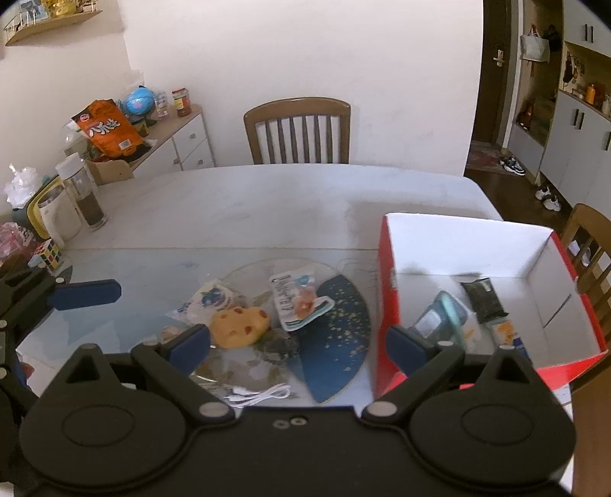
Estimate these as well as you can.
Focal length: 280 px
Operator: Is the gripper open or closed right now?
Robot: The gripper looks open, with its two dark arms spread apart.
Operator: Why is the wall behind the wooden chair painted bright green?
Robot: It's actually white.
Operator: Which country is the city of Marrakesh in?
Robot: Marrakesh is in Morocco.
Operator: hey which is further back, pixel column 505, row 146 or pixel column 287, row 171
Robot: Pixel column 505, row 146
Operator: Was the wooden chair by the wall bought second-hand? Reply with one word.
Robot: Unknown
